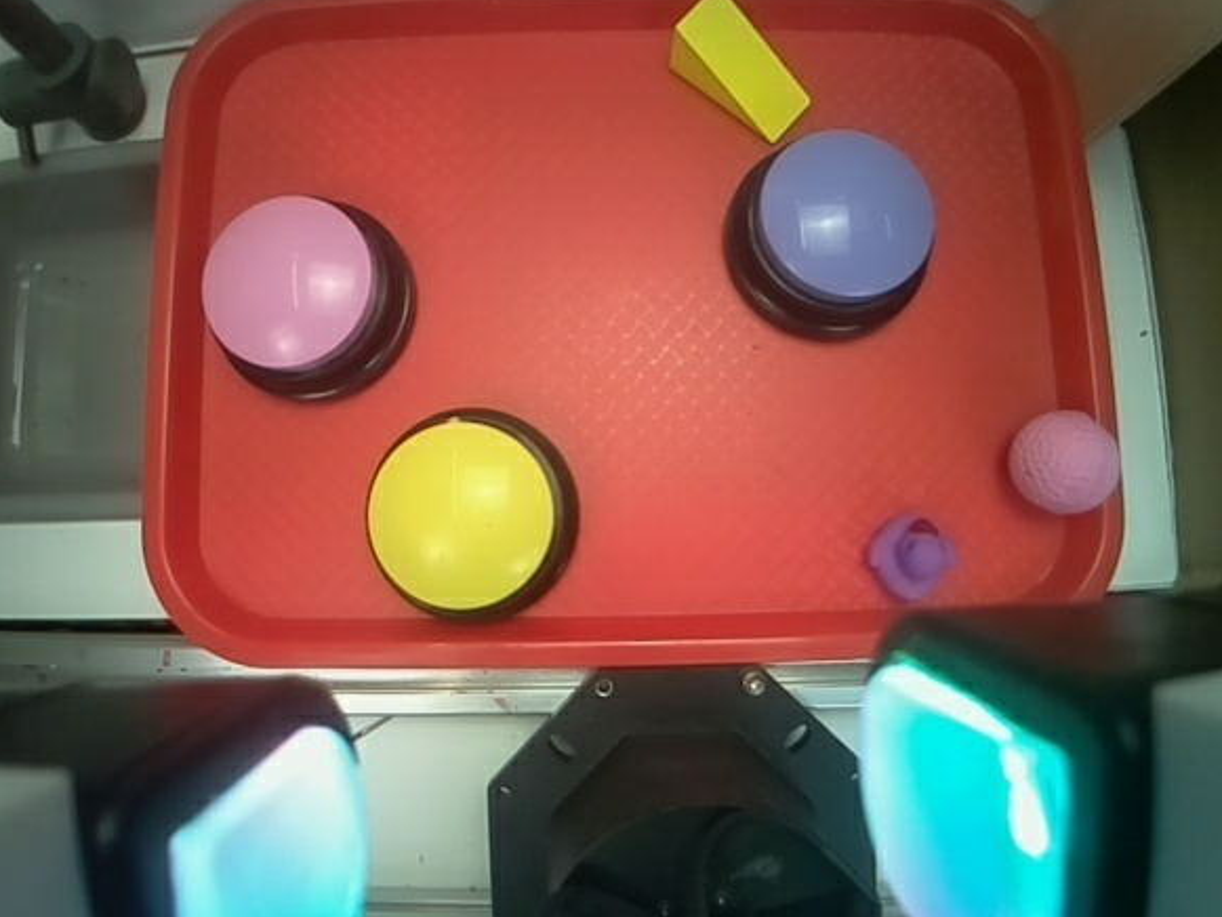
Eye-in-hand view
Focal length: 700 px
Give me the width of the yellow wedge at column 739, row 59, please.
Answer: Something like 3.6 centimeters.
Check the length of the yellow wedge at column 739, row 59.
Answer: About 6.6 centimeters.
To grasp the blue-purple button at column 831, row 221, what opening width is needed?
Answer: Just about 7.3 centimeters.
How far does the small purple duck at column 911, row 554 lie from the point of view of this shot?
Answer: It's 27.7 centimeters away.
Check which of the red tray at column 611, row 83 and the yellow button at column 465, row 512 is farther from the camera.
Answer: That would be the red tray.
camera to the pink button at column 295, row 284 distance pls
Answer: 26.8 centimeters or so.
